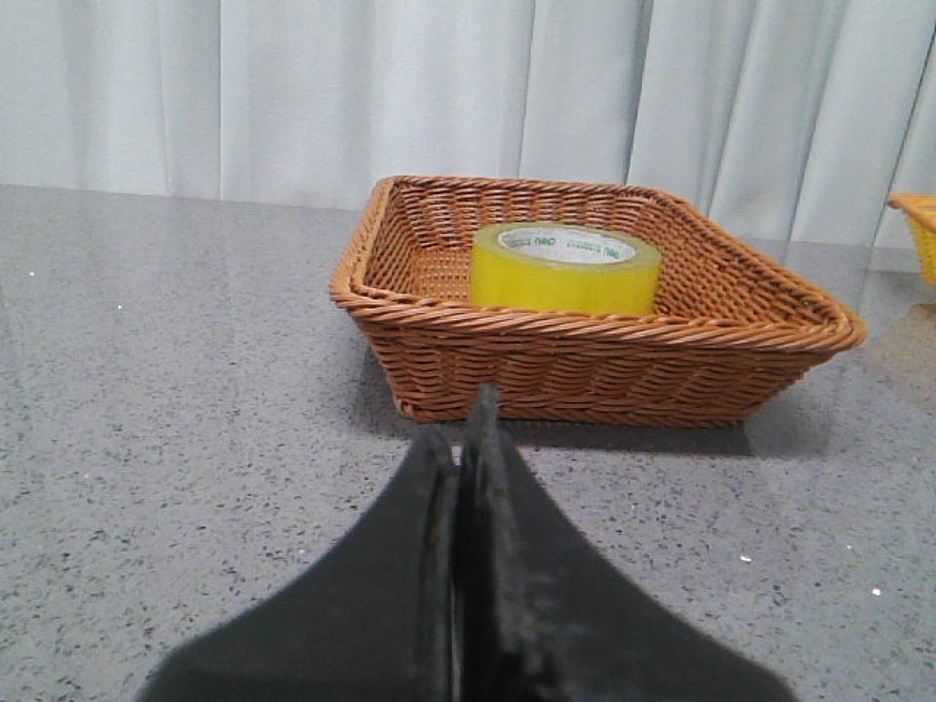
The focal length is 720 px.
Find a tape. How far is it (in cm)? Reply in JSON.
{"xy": [528, 263], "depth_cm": 38.0}
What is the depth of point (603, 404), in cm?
33.6
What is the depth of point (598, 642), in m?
0.062
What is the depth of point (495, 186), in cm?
59.9
